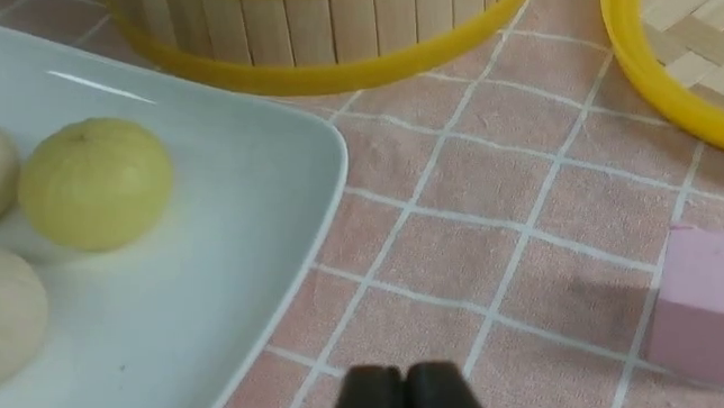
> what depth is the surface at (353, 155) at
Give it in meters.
0.417 m.
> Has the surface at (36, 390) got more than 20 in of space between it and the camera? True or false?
False.
